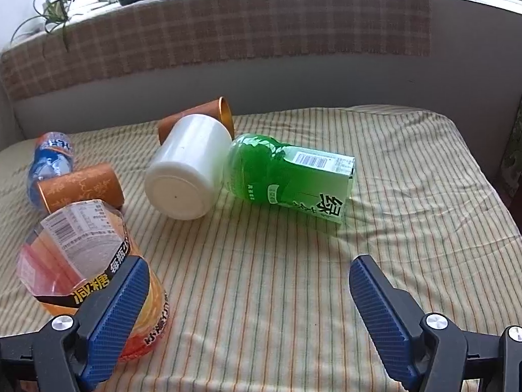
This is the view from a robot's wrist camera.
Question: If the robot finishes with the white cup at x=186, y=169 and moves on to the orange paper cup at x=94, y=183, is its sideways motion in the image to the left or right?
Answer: Left.

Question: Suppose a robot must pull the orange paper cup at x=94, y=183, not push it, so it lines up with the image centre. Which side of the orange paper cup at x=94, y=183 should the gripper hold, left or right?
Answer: Right.

